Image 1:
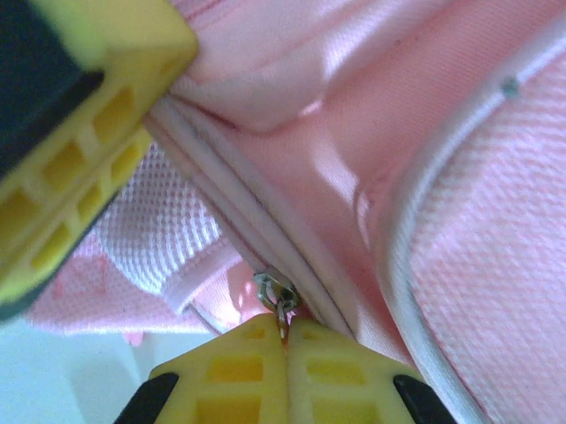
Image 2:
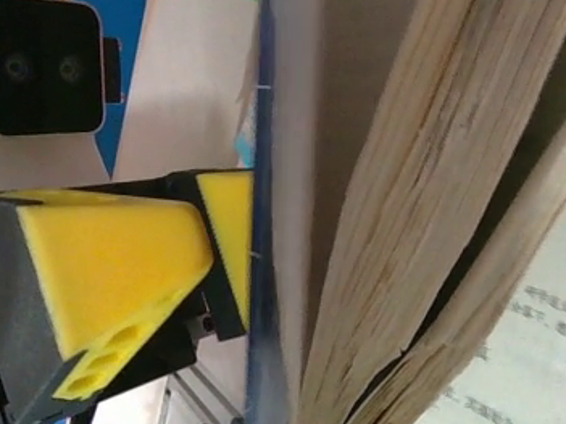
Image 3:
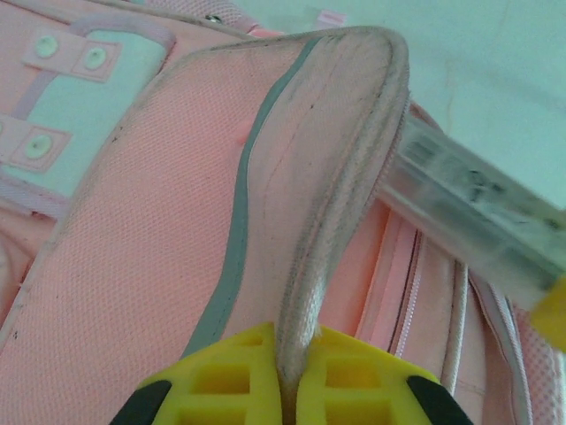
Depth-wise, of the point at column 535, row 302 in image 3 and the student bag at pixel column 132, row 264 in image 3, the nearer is the point at column 535, row 302 in image 3.
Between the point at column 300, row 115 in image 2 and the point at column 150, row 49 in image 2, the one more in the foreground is the point at column 300, row 115 in image 2.
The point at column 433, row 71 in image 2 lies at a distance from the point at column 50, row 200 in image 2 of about 9.6cm.
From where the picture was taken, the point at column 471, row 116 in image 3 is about 31.3cm away.
